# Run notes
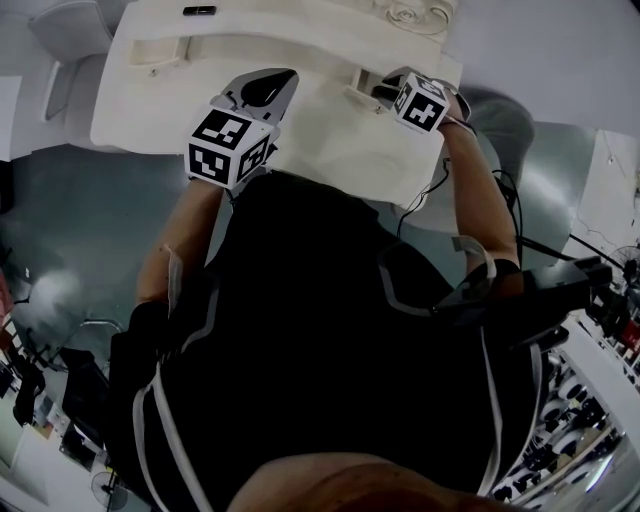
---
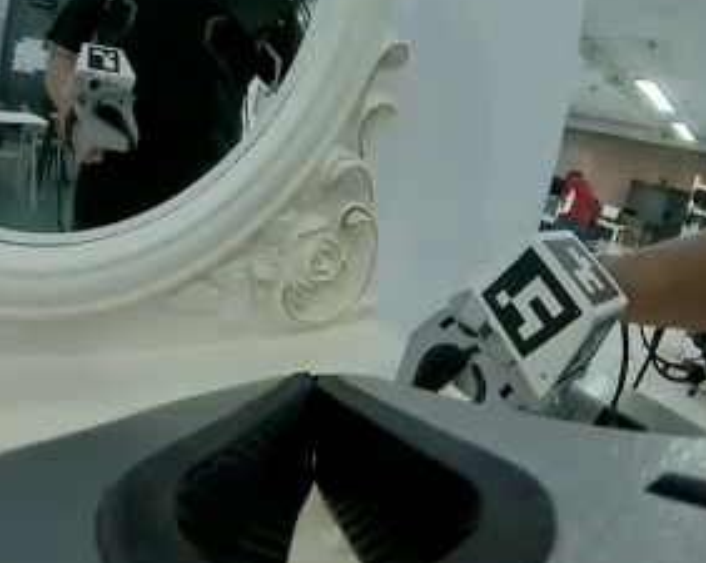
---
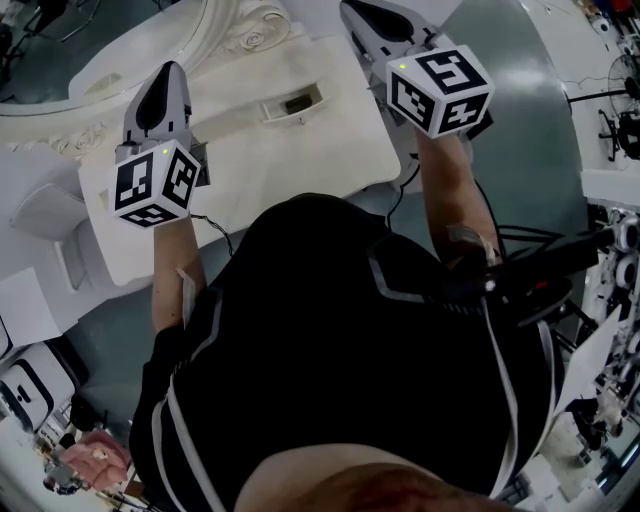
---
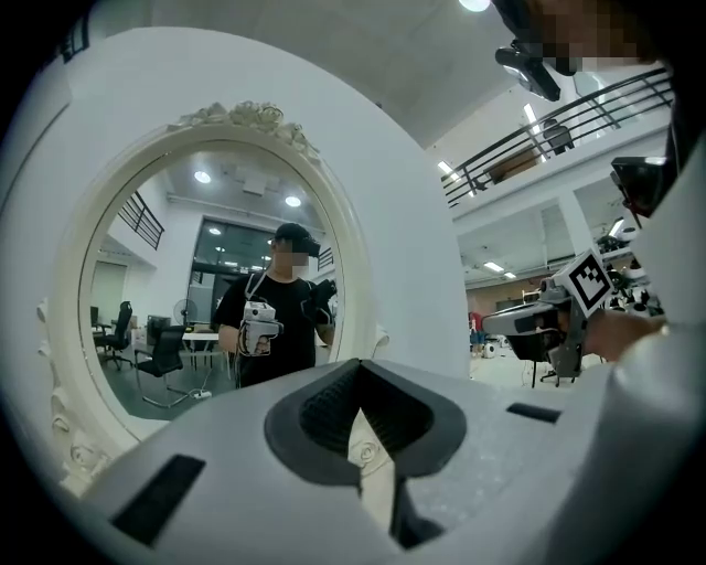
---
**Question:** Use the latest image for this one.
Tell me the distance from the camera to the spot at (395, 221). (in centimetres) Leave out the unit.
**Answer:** 43.9

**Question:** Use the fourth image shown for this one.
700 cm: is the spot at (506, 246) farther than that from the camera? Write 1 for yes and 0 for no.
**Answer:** 0

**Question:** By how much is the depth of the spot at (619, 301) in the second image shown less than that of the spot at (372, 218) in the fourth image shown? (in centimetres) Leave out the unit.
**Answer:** 16.2

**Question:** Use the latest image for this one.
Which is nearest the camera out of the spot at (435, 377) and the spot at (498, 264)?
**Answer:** spot at (435, 377)

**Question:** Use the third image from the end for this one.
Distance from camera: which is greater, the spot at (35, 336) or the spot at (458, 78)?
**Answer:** spot at (458, 78)

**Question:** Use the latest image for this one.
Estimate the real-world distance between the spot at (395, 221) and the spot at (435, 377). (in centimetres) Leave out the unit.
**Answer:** 42.4

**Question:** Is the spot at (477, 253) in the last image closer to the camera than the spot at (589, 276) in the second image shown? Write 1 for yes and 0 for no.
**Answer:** 0

